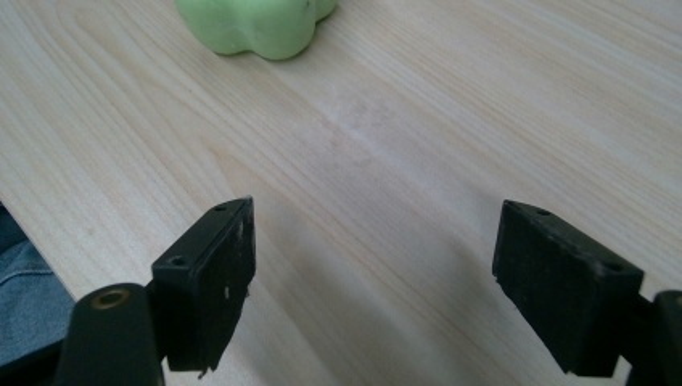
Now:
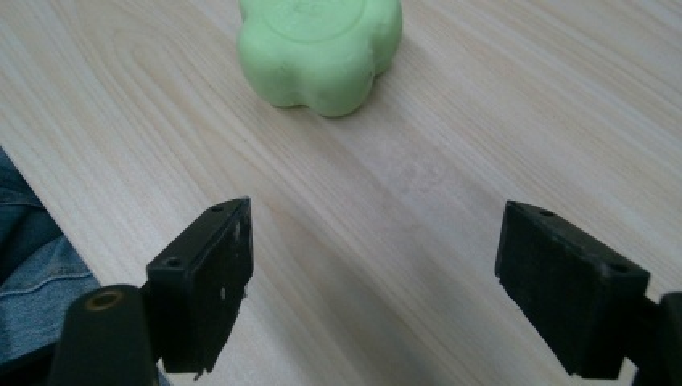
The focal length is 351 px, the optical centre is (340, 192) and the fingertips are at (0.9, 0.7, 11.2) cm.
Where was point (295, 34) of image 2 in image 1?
out of view
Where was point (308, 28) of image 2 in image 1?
out of view
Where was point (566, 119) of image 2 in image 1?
[523, 48]
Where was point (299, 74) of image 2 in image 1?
[232, 4]
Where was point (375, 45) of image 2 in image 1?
out of view
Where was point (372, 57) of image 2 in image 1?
out of view
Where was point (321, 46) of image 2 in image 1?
out of view
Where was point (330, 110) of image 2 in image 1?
[272, 48]
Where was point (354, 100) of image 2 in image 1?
[296, 36]
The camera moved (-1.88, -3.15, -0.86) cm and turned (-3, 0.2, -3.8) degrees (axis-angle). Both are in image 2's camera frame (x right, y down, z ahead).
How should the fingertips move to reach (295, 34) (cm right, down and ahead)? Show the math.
Same point in image 1: out of view, so can't triangulate
Depth: about 12.2 cm
Right of the camera = (x - centre x) * depth / focal length = (295 - 340) * 12.2 / 351 = -1.6 cm
Down from the camera = (y - centre y) * depth / focal length = (34 - 192) * 12.2 / 351 = -5.5 cm
Offset = (right, down, depth) - fingertips = (-1.6, -5.5, 12.2) - (0.9, 0.7, 11.2) = (-2.5, -6.2, 1.0) cm
Between the fingers? no
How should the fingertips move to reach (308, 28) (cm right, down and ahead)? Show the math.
Same point in image 1: out of view, so can't triangulate
Depth: about 12.3 cm
Right of the camera = (x - centre x) * depth / focal length = (308 - 340) * 12.3 / 351 = -1.1 cm
Down from the camera = (y - centre y) * depth / focal length = (28 - 192) * 12.3 / 351 = -5.7 cm
Offset = (right, down, depth) - fingertips = (-1.1, -5.7, 12.3) - (0.9, 0.7, 11.2) = (-2.0, -6.4, 1.1) cm
Between the fingers? no
